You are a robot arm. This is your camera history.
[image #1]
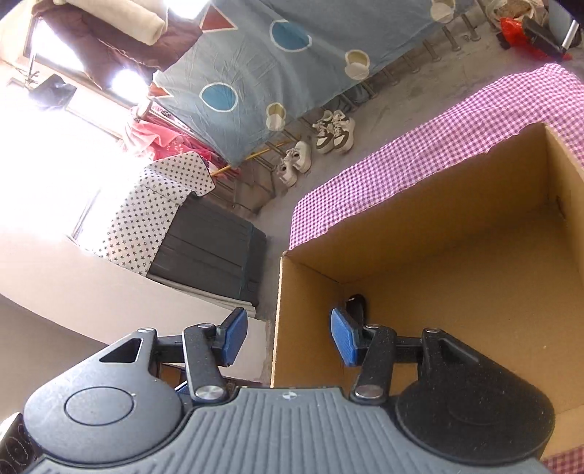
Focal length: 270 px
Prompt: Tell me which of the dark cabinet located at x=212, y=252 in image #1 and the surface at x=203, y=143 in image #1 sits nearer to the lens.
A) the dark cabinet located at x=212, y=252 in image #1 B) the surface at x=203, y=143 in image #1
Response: A

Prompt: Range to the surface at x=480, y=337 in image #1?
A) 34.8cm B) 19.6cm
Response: B

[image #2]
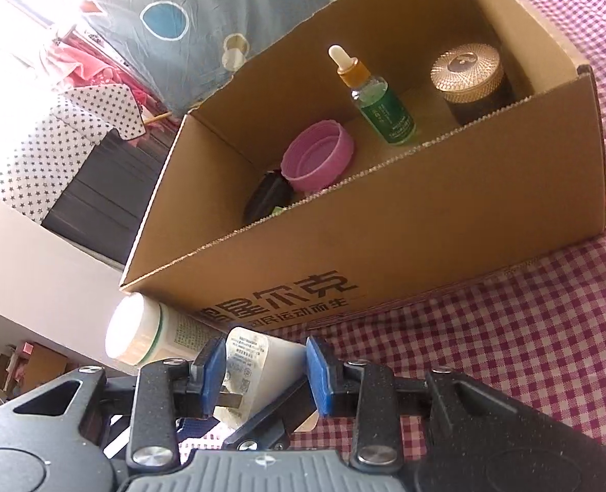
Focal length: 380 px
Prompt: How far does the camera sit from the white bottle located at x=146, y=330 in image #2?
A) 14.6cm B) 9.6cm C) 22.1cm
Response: C

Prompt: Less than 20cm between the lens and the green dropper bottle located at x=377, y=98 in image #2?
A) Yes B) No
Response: B

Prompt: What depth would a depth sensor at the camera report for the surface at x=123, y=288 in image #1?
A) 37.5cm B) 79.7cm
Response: B

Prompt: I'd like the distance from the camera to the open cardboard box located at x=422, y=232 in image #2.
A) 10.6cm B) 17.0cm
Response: B

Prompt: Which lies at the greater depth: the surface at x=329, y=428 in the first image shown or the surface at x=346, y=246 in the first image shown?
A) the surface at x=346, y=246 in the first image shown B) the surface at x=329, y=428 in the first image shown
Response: A

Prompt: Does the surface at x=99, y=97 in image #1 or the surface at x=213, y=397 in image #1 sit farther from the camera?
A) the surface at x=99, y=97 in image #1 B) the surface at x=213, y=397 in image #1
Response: A

